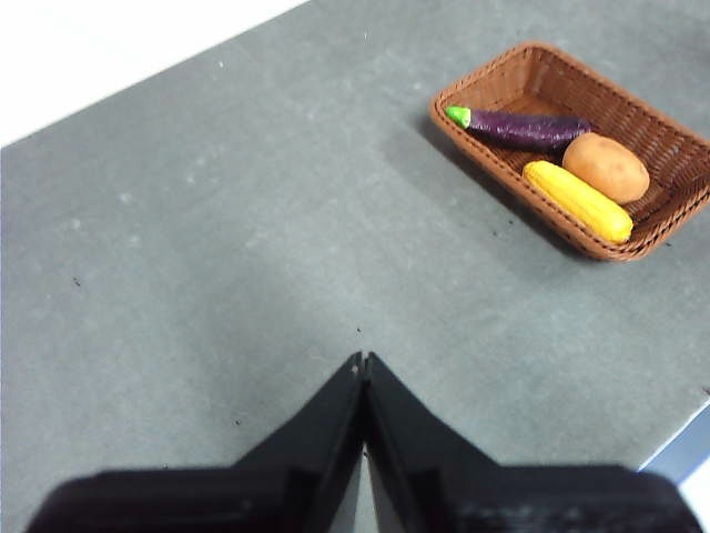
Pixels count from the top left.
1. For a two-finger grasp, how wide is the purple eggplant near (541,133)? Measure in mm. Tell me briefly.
I'd put it at 38 millimetres.
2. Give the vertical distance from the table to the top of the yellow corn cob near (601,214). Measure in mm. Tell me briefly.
It reaches 57 millimetres.
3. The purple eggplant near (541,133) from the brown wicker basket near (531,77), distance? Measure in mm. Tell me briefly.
The distance is about 125 millimetres.
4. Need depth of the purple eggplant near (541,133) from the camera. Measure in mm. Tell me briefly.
The purple eggplant near (541,133) sits about 576 millimetres away.
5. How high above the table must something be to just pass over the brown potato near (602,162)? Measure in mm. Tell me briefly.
It reaches 60 millimetres.
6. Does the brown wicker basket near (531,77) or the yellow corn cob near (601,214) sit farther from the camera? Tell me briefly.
The brown wicker basket sits farther back.
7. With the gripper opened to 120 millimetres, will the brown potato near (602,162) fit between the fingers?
Yes
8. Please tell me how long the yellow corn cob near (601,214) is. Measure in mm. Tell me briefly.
Roughly 127 millimetres at its longest.
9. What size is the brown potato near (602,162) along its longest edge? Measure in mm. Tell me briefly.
It comes to about 91 millimetres.
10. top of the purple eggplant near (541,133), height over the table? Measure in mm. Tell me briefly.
It reaches 62 millimetres.
